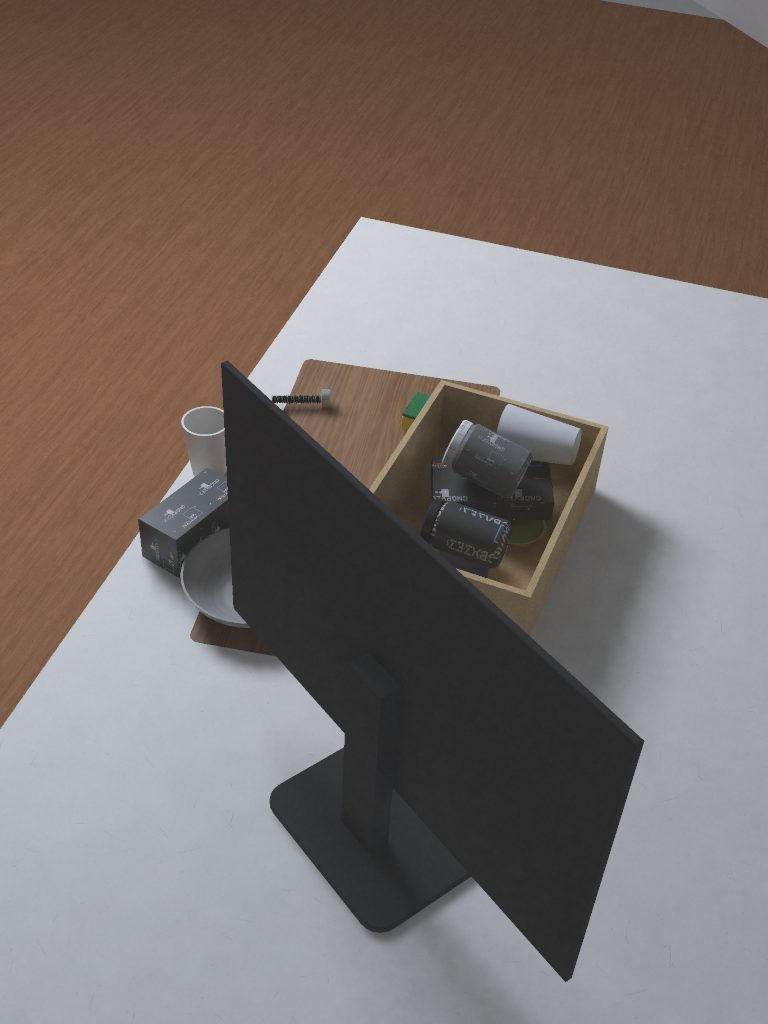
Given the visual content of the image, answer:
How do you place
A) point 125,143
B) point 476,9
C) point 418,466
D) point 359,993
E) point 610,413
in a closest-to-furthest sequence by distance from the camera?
point 359,993 → point 418,466 → point 610,413 → point 125,143 → point 476,9

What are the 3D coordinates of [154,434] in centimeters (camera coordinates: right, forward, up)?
(-58.4, 310.9, 19.7)

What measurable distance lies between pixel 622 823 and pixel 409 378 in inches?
35.07

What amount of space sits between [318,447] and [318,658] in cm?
28.6

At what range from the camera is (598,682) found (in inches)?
61.79

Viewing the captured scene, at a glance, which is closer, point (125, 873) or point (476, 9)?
point (125, 873)

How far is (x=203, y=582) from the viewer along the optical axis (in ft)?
5.415

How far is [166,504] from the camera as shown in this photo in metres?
1.676

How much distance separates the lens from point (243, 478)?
1307mm

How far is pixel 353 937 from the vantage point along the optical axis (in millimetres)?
1291

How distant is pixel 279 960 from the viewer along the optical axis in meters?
1.268

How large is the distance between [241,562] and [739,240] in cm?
306.7

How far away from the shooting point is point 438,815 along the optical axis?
1.233 meters

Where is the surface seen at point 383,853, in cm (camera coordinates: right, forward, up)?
(-0.1, 135.7, -37.9)

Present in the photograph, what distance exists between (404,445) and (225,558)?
29.5cm

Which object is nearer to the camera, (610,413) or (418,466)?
(418,466)

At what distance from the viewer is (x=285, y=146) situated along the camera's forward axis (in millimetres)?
4354
